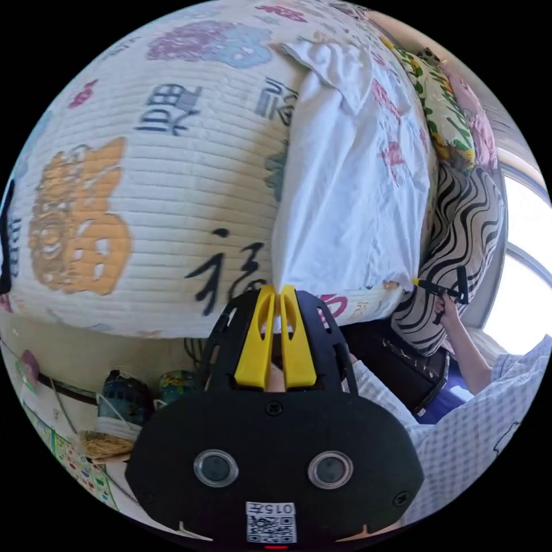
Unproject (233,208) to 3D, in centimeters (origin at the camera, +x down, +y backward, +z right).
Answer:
(-7.8, -15.6, -4.8)

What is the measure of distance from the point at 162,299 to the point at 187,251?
6.1cm

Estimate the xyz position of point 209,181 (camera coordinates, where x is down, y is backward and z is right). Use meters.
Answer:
(-0.100, -0.133, -0.070)

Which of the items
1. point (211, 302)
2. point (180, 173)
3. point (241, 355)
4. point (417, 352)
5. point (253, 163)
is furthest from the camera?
point (417, 352)

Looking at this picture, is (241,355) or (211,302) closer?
(241,355)

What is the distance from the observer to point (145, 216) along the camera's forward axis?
115 mm

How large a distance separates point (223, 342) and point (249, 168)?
16.8cm

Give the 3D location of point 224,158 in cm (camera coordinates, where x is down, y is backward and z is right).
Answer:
(-12.5, -13.1, -5.6)

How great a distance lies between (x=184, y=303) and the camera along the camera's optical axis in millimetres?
166

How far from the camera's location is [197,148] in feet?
0.365

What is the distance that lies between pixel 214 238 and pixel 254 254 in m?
0.050

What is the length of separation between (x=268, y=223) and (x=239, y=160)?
79 mm

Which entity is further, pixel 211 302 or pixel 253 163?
pixel 211 302

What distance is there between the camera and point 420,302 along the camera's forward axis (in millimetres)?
548

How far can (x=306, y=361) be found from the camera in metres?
0.068

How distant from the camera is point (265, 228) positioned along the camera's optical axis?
18.1 cm

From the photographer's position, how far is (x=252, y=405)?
4.7 cm

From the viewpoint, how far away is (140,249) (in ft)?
0.402

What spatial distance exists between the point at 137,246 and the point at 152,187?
2.29 inches

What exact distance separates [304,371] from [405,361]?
2.631ft

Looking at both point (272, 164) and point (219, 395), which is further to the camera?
point (272, 164)

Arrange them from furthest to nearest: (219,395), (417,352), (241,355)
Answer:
1. (417,352)
2. (241,355)
3. (219,395)

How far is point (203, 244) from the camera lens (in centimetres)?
15.5
